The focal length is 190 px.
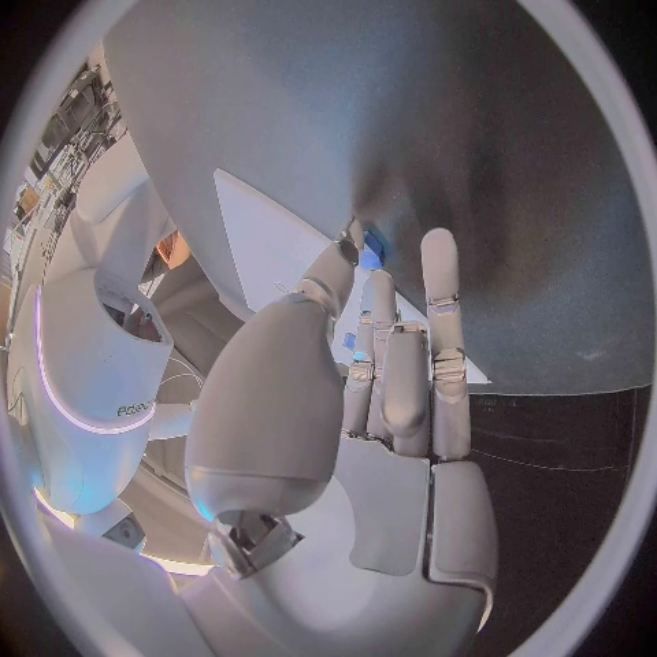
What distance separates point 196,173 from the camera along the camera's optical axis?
0.126 meters

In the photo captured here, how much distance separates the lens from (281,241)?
167 mm

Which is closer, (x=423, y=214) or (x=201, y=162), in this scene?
(x=423, y=214)

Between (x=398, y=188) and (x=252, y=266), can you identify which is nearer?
(x=398, y=188)

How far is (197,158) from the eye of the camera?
4.34 inches

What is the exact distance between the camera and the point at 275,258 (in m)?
0.197

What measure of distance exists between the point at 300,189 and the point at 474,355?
0.744 feet

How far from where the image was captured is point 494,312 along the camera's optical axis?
11.6cm

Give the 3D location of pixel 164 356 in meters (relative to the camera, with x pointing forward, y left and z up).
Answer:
(0.297, 0.353, -0.046)

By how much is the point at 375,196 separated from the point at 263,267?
0.179 metres

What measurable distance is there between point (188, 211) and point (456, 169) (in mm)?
297

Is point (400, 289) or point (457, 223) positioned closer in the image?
point (457, 223)

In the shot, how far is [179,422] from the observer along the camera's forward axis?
1.556 ft

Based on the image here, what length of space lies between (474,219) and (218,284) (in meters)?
0.531

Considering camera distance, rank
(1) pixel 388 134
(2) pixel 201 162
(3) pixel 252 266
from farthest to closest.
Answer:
(3) pixel 252 266
(2) pixel 201 162
(1) pixel 388 134

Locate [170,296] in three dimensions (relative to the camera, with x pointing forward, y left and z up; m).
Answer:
(1.131, 1.278, 0.210)

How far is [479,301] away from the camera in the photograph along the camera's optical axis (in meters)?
0.119

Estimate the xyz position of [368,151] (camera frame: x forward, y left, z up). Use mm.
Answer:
(75, -18, 71)

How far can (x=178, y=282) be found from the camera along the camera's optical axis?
1194mm

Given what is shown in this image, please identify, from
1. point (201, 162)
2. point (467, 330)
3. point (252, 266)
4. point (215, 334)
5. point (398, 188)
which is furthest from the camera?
point (215, 334)

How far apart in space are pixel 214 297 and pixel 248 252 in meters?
1.349

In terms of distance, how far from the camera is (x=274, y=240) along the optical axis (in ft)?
0.557

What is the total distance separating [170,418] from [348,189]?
71.9 centimetres
